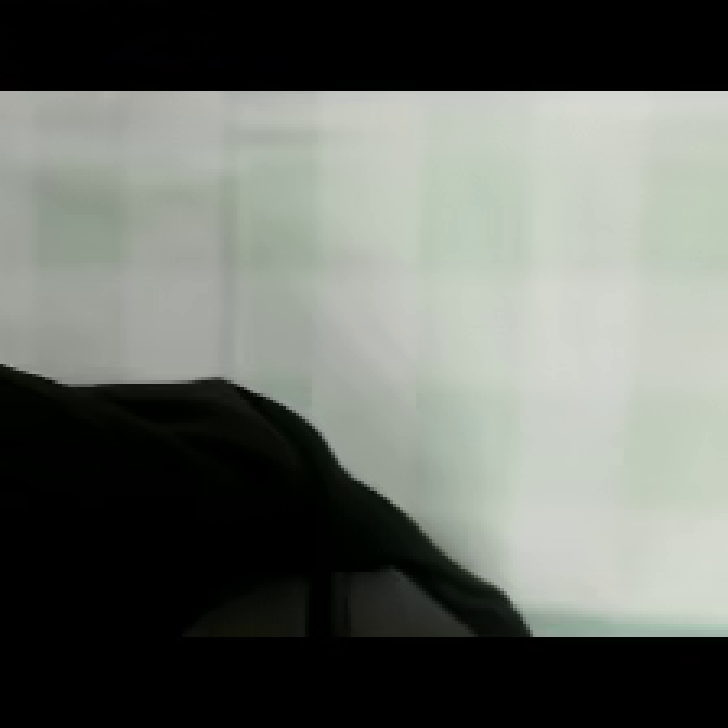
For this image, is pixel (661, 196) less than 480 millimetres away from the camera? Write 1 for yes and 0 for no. 1
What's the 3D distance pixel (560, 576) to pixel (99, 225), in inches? 9.5 inches.
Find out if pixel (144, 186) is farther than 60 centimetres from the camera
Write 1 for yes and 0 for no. 0
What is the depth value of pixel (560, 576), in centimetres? 29.8 centimetres.
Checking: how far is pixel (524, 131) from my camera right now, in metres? 0.289 metres.
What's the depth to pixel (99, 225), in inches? 12.7 inches.
